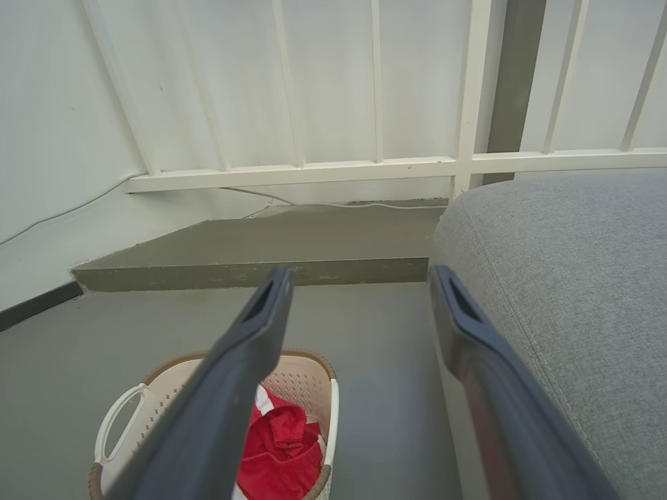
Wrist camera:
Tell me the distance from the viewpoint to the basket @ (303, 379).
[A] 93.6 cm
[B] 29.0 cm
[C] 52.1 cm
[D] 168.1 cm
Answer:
[C]
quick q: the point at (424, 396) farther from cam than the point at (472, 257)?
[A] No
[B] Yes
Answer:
[B]
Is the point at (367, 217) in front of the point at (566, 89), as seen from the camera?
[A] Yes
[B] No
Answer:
[B]
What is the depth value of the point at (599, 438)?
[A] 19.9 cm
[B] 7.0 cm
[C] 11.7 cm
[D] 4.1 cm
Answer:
[A]
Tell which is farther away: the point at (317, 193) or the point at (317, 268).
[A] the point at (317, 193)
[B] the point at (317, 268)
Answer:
[A]
